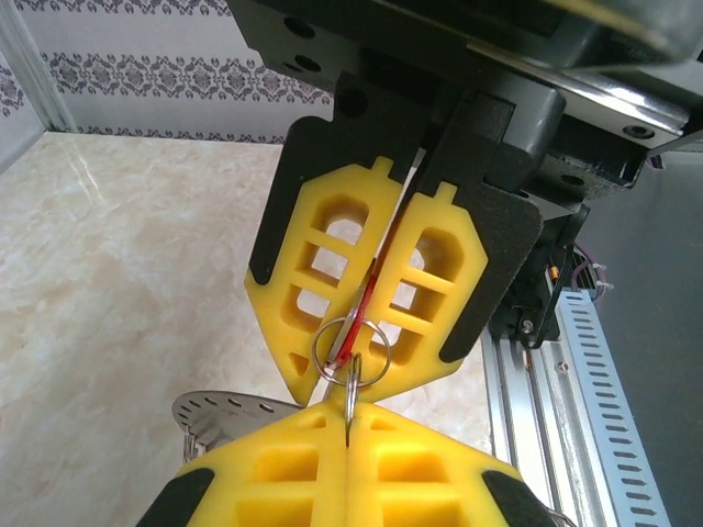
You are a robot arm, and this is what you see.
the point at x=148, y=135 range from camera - 811 mm.
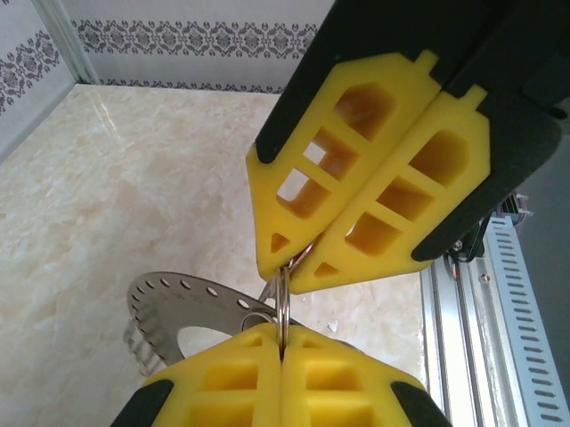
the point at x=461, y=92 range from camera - 67 mm.
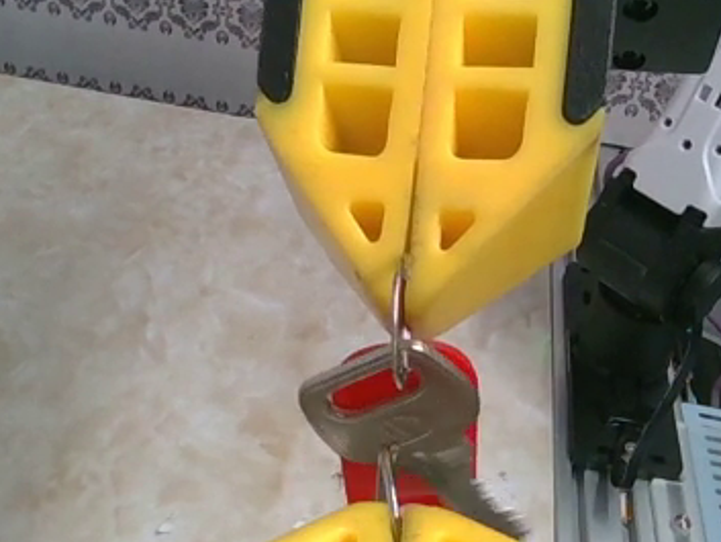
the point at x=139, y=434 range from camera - 489 mm.
